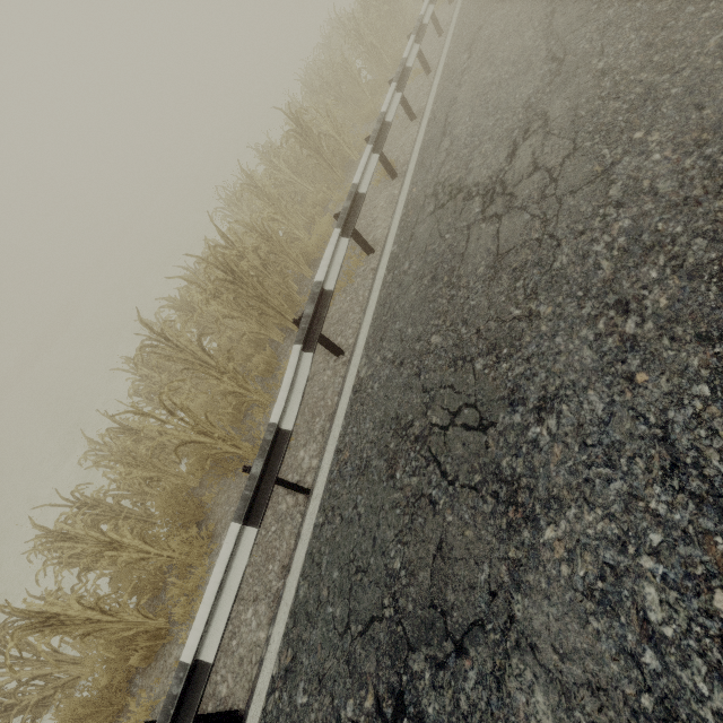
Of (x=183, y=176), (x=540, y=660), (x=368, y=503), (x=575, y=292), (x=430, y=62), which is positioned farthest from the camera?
(x=183, y=176)

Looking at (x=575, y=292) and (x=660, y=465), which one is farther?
(x=575, y=292)

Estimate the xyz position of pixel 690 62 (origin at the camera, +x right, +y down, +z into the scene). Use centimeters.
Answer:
(323, -293, 354)

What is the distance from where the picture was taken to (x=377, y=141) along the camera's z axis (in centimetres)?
634

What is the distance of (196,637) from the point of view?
2.88 meters

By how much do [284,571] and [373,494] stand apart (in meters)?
1.41

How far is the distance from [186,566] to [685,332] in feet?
20.0

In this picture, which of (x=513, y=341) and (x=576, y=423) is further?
(x=513, y=341)

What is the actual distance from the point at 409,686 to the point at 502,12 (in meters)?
10.7

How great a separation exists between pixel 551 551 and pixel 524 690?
0.75 metres

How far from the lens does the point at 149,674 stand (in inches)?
173

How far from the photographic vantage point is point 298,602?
3.38 metres

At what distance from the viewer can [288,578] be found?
3.62 m

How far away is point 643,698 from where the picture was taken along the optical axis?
5.77 ft

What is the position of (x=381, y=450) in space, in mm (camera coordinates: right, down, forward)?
(199, 891, 3631)

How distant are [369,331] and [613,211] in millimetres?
2829

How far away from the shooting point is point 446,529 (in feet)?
9.16

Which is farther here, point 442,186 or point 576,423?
point 442,186

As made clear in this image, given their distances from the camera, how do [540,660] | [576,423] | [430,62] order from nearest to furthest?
1. [540,660]
2. [576,423]
3. [430,62]

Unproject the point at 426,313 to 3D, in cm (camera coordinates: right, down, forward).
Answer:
(76, -56, 421)

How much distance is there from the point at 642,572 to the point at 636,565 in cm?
4

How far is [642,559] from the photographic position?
200 centimetres

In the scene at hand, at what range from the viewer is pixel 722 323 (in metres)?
2.31
